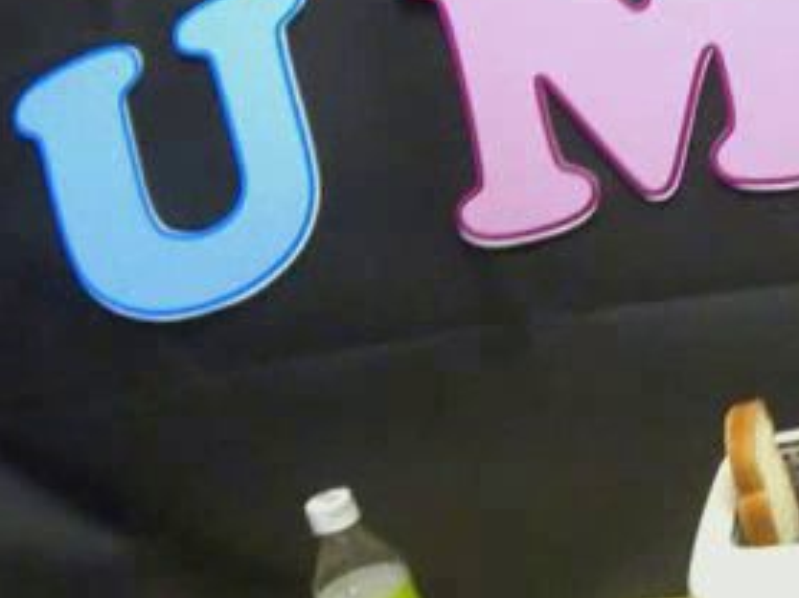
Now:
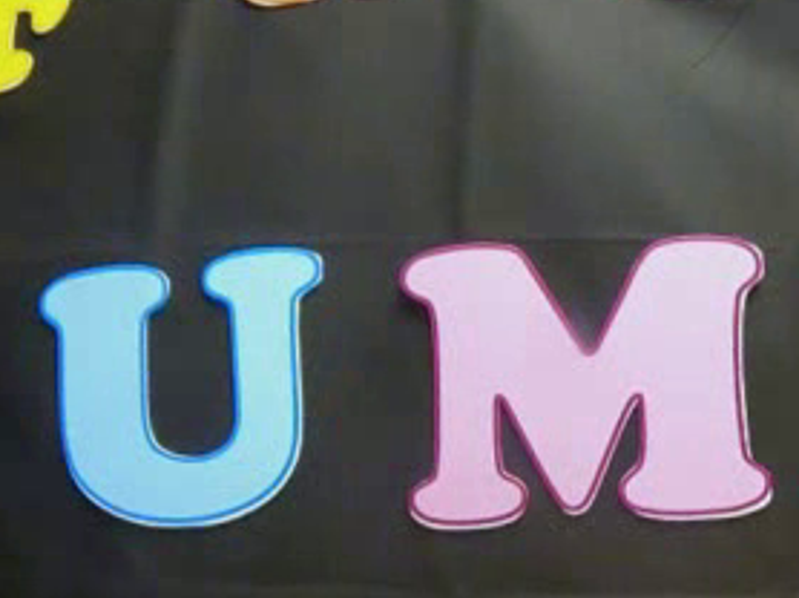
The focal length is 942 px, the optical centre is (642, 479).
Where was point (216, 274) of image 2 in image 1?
[189, 30]
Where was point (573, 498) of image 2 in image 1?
[655, 181]
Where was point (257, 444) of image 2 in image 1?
[271, 197]
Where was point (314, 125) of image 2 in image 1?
out of view
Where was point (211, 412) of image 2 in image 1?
[214, 176]
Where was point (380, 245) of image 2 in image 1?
out of view
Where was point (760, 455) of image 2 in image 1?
out of view
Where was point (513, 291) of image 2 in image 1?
out of view
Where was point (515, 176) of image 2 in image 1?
out of view
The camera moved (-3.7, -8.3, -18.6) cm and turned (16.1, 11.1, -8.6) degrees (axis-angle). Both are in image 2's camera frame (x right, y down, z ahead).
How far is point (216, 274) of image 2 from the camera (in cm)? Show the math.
Same point in image 1: (189, 30)
Lens distortion: too large to triangulate
Depth by eye ≈ 88.5 cm
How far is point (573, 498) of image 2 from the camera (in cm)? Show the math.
Same point in image 1: (655, 181)
Lens distortion: too large to triangulate
Depth by eye ≈ 91.4 cm
